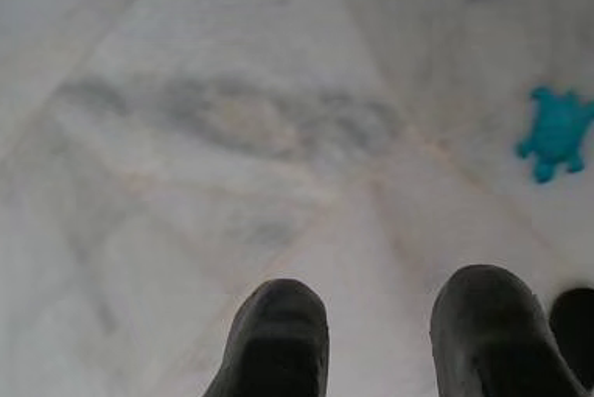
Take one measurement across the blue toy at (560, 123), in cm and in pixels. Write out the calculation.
Real size ~ 9.1 cm
Opposite edges: (537, 180), (573, 92)
Size in pixels = sqrt((573 - 537)**2 + (180 - 92)**2) = 95 px
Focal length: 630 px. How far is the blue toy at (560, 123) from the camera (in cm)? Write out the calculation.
Distance = focal length * real size / size in pixels = 630 * 9.1 / 95 = 60.3 cm
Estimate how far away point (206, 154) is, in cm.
67.5
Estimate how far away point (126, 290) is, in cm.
68.7
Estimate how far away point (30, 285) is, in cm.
70.6
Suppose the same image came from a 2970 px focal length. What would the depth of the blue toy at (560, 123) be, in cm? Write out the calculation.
Distance = focal length * real size / size in pixels = 2970 * 9.1 / 95 = 284.5 cm
